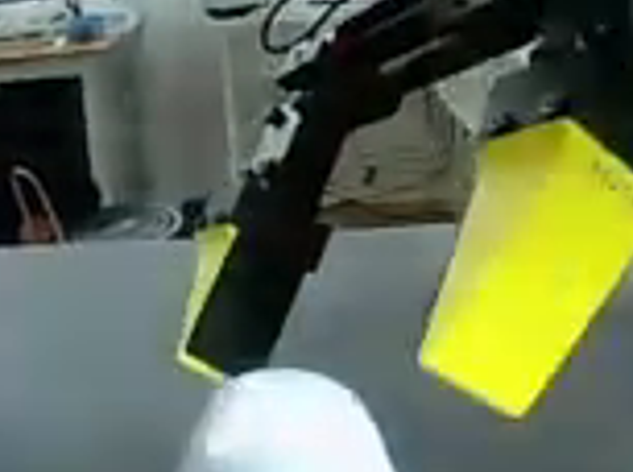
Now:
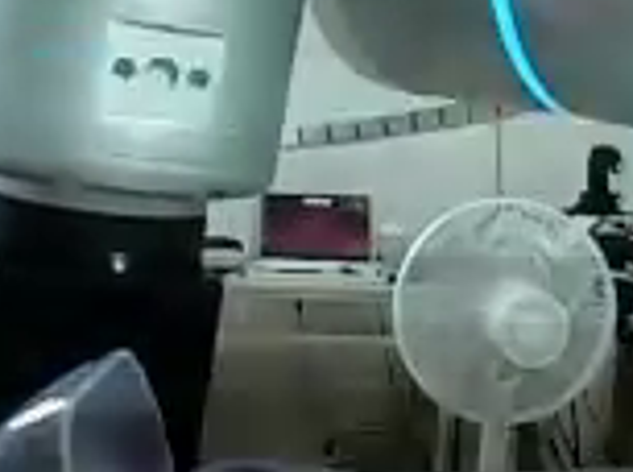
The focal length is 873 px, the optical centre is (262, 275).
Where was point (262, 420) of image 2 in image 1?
hidden
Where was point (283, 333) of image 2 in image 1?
hidden
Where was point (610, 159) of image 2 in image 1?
out of view
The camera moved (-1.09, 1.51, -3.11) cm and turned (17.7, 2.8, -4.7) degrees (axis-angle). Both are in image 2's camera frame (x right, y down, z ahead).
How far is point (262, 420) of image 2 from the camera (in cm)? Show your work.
Same point in image 1: hidden, so can't triangulate
Depth by eye ≈ 249.0 cm
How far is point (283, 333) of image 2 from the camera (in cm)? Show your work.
Same point in image 1: hidden, so can't triangulate
Depth by eye ≈ 247.4 cm
